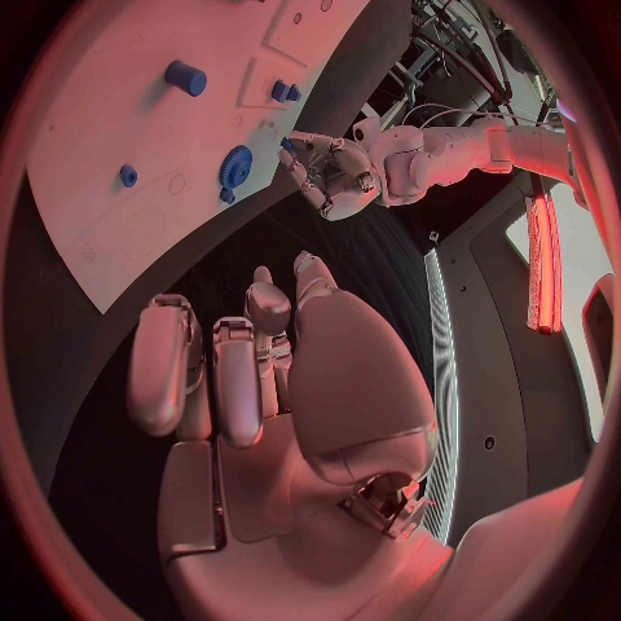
closer to viewer the surface at (159, 236) vs the surface at (181, 174): the surface at (181, 174)
real distance the surface at (206, 153) to the surface at (375, 283): 1246 mm
depth excess of the surface at (423, 309) over the surface at (375, 283): 595 mm
the surface at (150, 272) distance from lens: 202 mm
depth order the surface at (206, 153) vs the surface at (215, 230) - farther: the surface at (215, 230)
3D dist the surface at (181, 174) to the surface at (423, 309): 2301 mm
line length the surface at (159, 236) to the surface at (150, 272): 61 mm
